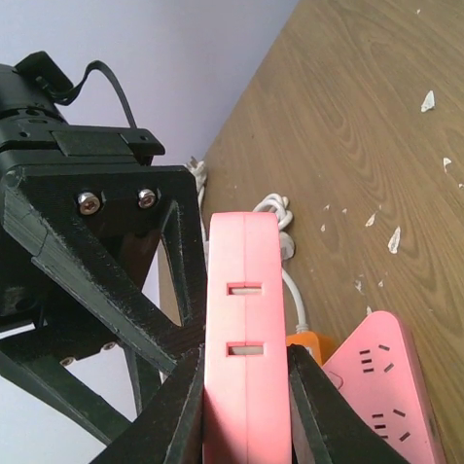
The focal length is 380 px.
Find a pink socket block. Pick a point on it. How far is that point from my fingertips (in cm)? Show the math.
Where the fingertips would meet: pixel (248, 371), depth ≈ 9.5 cm
Pink socket block: pixel (245, 367), depth ≈ 7.3 cm
Forward = object depth − fingertip depth = 7.3 − 9.5 = -2.2 cm
Right of the fingertips ≈ -0.1 cm
Down from the fingertips ≈ -0.9 cm
Total distance = √(forward² + right² + down²) = √((-2.2)² + (-0.1)² + (-0.9)²) = 2.4 cm
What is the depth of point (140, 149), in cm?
15.5
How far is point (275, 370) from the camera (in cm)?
7.3
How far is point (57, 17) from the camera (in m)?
0.557
